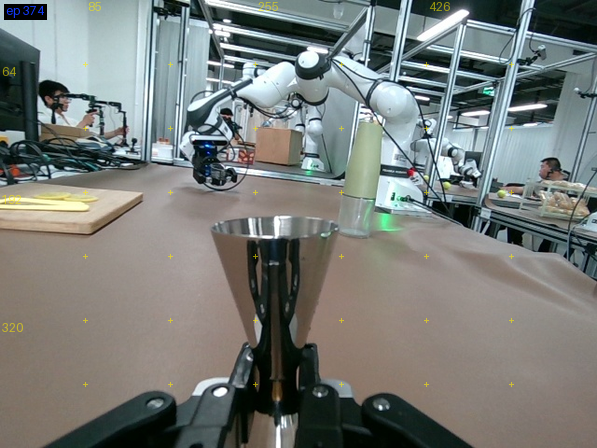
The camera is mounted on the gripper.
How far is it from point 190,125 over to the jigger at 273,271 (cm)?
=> 102.6
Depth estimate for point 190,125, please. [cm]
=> 103.8
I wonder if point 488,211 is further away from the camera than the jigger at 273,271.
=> Yes.
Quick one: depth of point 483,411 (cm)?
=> 25.0
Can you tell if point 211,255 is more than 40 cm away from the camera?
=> Yes.
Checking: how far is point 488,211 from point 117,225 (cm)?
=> 183.3
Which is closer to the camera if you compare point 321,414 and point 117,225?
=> point 321,414
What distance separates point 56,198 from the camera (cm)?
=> 64.3
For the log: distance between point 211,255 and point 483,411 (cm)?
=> 37.8
